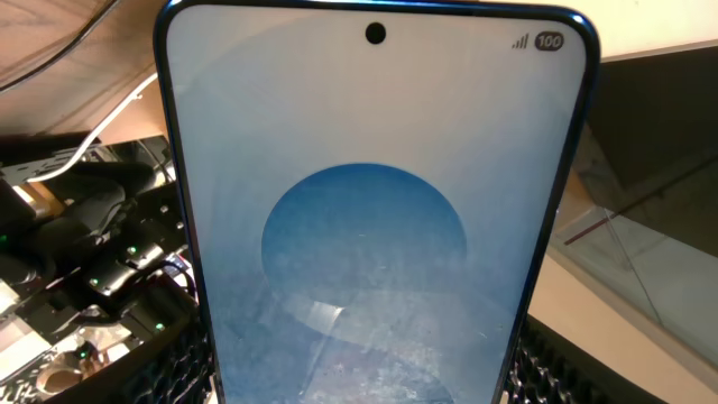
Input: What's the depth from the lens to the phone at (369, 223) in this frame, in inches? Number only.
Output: 3.0
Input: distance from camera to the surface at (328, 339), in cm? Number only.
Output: 8.9
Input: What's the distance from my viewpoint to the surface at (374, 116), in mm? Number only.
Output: 68
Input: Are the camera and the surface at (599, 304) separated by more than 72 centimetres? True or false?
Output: True.
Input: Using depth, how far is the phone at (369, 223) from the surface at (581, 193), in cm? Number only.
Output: 102.8
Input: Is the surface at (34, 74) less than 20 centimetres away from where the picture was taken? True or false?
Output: False.
